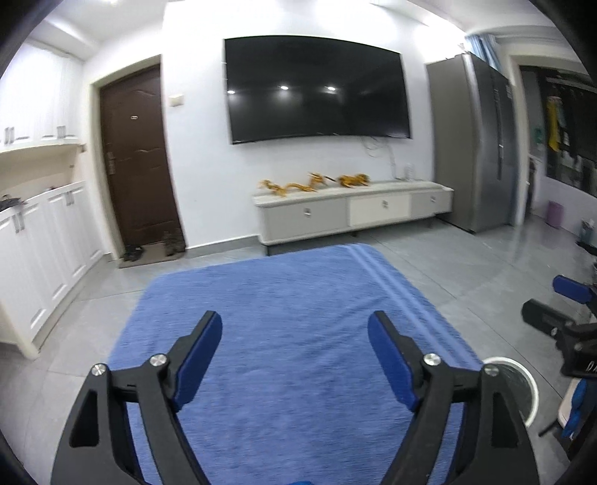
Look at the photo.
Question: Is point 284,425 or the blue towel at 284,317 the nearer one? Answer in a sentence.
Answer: Point 284,425 and the blue towel at 284,317 differ in depth, and the closer of them is point 284,425.

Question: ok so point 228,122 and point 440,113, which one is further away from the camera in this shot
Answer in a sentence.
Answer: Between point 228,122 and point 440,113, the greater distance from the camera belongs to point 440,113.

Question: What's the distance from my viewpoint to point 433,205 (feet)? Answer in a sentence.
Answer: Judging by eye, point 433,205 is 6 ft from the camera.

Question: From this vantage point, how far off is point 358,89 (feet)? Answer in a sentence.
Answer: The camera's distance to point 358,89 comes out to 5 ft.

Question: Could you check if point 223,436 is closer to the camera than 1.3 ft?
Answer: yes

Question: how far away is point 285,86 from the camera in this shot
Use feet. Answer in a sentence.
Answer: The camera sees point 285,86 at a depth of 4 ft.

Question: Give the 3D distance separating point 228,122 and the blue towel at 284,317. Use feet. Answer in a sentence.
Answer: Taking depth into account, point 228,122 and the blue towel at 284,317 are 5 ft apart.

